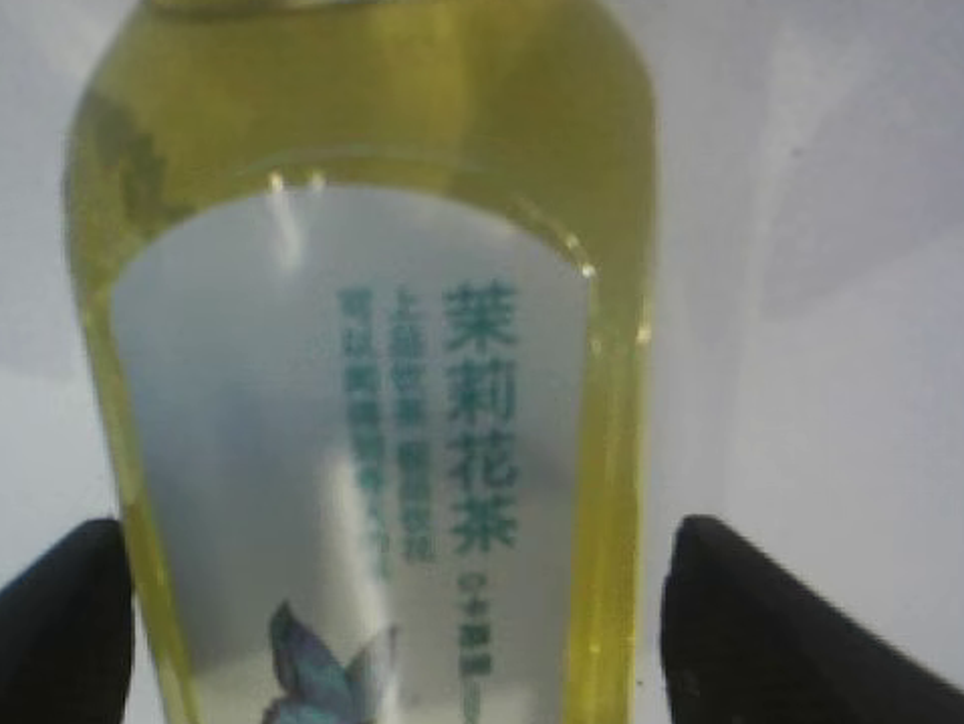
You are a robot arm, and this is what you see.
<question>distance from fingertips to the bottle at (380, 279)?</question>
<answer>0.052m</answer>
